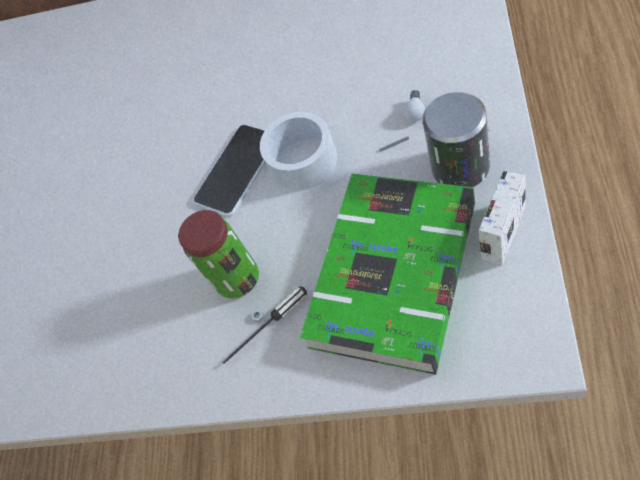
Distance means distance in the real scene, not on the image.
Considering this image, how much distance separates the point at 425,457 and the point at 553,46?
1200 millimetres

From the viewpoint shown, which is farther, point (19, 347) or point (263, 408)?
point (19, 347)

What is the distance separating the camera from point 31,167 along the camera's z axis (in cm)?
112.2

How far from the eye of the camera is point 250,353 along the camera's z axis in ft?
2.891

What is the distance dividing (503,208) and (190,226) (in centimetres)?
35.5

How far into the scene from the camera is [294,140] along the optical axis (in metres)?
1.021

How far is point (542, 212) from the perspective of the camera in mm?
880

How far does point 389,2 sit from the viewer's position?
1.111 meters

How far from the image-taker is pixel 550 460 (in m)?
1.533

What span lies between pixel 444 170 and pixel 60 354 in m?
0.545

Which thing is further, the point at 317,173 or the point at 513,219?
the point at 317,173

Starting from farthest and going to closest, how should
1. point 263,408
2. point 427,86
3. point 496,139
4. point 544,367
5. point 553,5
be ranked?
point 553,5
point 427,86
point 496,139
point 263,408
point 544,367

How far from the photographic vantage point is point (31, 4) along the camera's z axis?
1307 mm

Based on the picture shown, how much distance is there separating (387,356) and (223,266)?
8.48 inches

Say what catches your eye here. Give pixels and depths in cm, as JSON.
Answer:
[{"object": "jar", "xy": [218, 253], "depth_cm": 82.9}]

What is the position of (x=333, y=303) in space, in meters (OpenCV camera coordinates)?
(0.016, 0.074, 0.848)

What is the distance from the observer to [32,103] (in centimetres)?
119.2

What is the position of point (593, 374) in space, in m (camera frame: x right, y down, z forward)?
(0.600, 0.295, 1.596)
